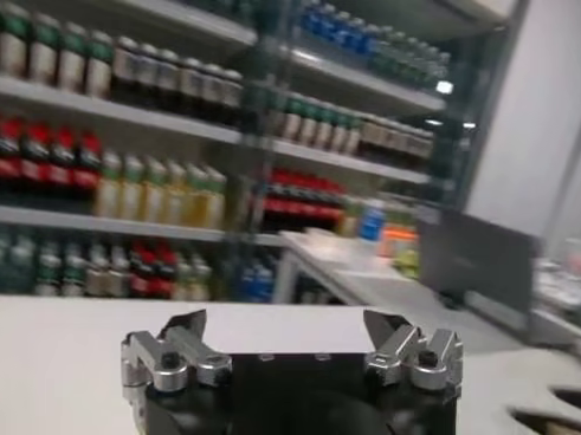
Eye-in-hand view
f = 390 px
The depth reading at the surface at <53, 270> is 116.3 centimeters.
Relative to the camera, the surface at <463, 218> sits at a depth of 93.4 centimeters.
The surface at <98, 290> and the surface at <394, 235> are 99.8 centimeters apart.
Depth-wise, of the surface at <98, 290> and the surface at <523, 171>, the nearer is the surface at <98, 290>.
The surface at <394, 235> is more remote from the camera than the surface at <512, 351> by 53.7 centimeters.
